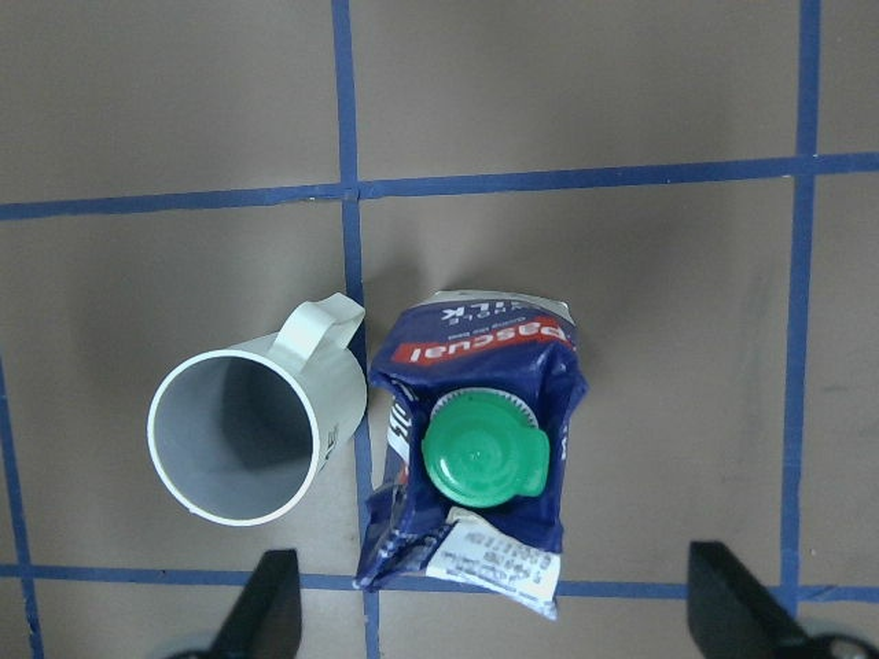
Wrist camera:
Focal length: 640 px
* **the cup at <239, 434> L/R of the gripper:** left
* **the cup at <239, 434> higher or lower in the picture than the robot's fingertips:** higher
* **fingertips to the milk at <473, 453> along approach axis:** 1.6 centimeters
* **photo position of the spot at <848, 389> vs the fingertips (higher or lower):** higher
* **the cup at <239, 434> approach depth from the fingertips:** 19.9 centimeters
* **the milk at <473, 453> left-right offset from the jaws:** 0.3 centimeters left
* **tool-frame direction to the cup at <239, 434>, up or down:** down
